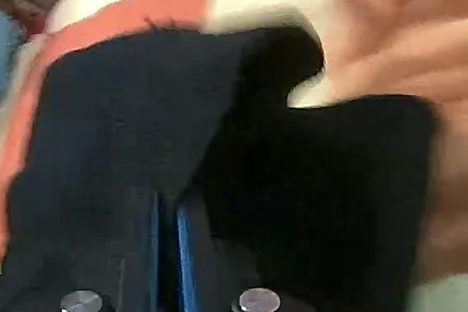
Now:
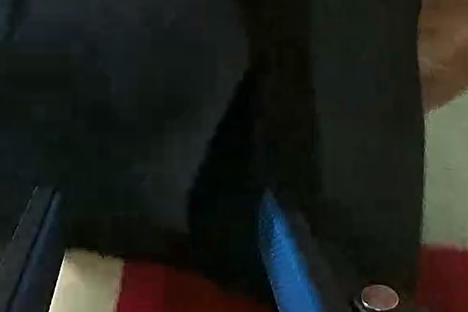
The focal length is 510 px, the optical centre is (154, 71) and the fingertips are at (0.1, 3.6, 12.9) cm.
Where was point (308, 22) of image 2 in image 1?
[324, 203]
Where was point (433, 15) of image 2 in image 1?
[428, 216]
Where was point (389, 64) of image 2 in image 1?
[389, 252]
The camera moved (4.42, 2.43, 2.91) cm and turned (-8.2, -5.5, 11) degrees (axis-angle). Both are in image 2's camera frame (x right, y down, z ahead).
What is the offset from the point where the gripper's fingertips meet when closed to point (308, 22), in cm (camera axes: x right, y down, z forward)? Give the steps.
Same point in image 1: (324, 203)
Lens distortion: too large to triangulate
Depth by eye ≈ 12.9 cm
Right of the camera = (x - centre x) * depth / focal length = (308 - 154) * 12.9 / 510 = 3.9 cm
Down from the camera = (y - centre y) * depth / focal length = (22 - 71) * 12.9 / 510 = -1.2 cm
From the fingertips = (right, down, depth) - fingertips = (3.9, -1.2, 12.9) - (0.1, 3.6, 12.9) = (3.8, -4.8, 0.0) cm
Between the fingers? no
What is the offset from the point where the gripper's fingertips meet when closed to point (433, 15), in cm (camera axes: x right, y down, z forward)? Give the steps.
Same point in image 1: (428, 216)
Lens distortion: too large to triangulate
Depth by eye ≈ 12.8 cm
Right of the camera ≈ 7.9 cm
Down from the camera ≈ -1.6 cm
From the fingertips = (right, down, depth) - fingertips = (7.9, -1.6, 12.8) - (0.1, 3.6, 12.9) = (7.8, -5.2, -0.1) cm
Between the fingers? no
